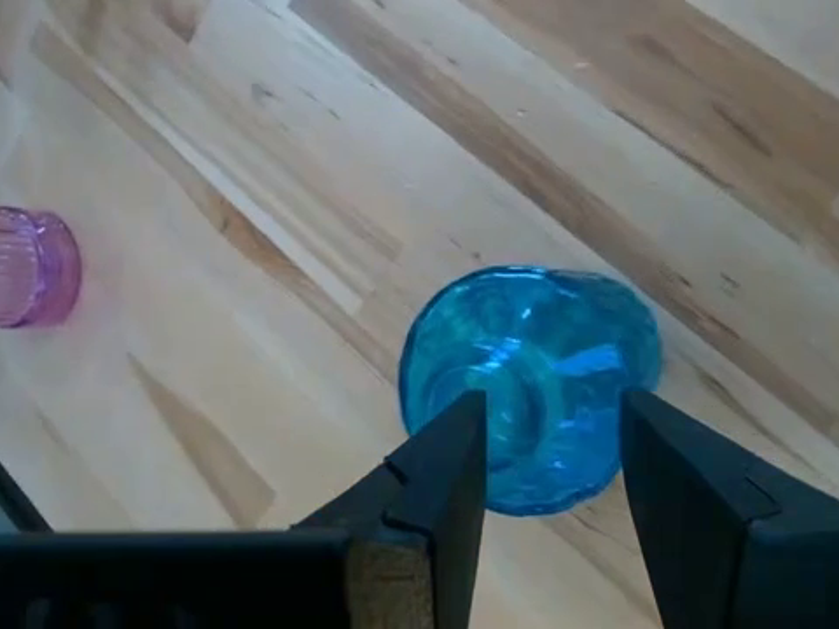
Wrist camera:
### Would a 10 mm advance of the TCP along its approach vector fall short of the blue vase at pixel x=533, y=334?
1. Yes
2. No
1

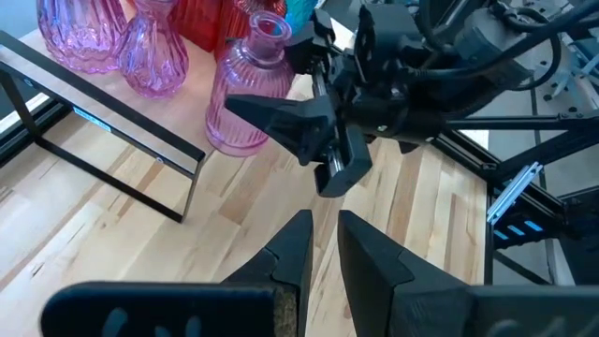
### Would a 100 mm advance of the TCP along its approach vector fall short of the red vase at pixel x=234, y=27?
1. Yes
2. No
1

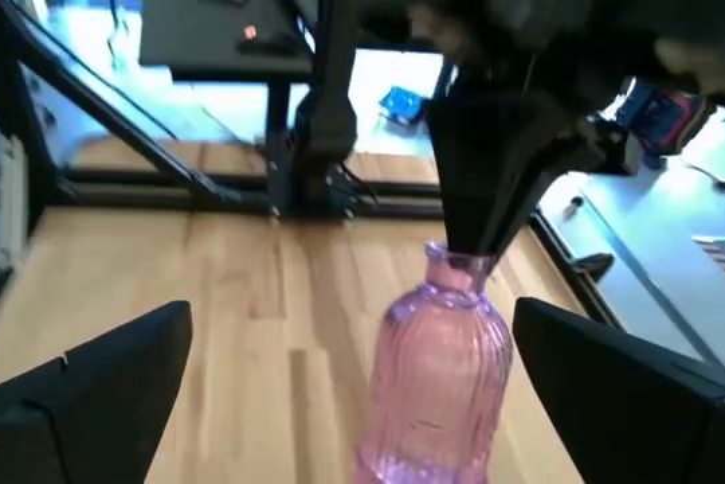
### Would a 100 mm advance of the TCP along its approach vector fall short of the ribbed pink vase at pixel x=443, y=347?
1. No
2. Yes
1

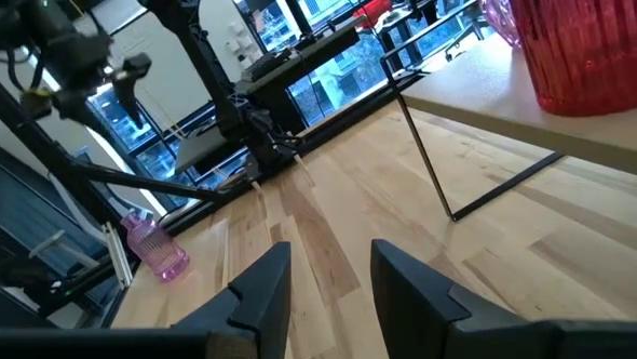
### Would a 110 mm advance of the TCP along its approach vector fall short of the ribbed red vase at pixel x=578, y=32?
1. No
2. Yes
1

